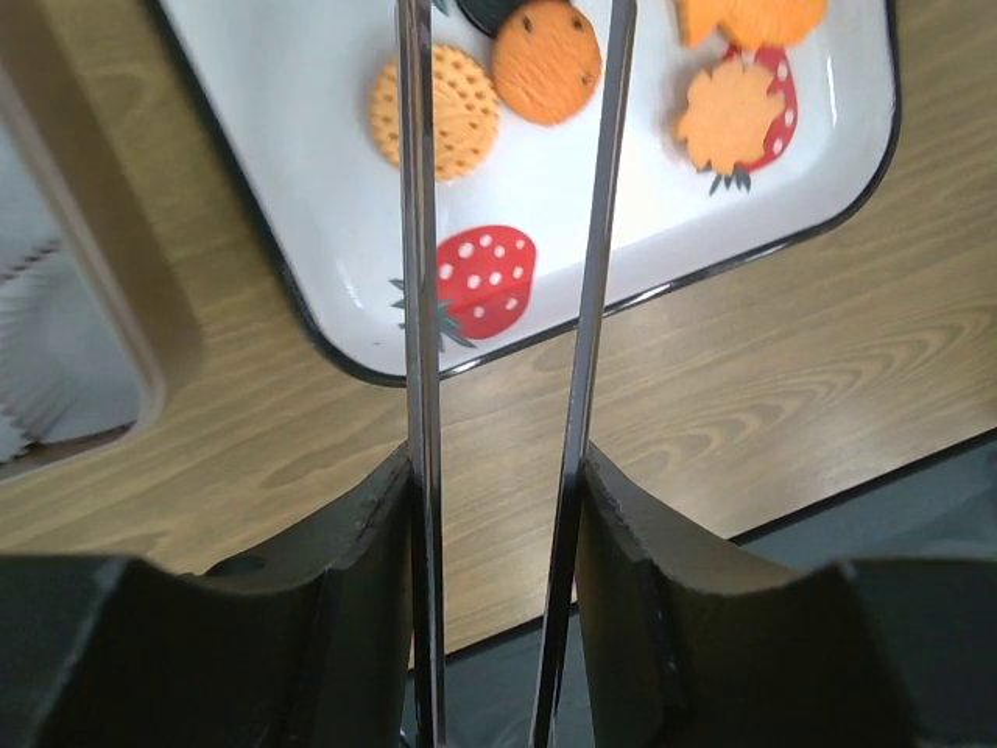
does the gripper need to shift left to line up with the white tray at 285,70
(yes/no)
yes
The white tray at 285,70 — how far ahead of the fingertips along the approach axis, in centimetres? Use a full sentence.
Moving straight along its axis, the tool tip reaches the level of the white tray at 285,70 after 14.4cm.
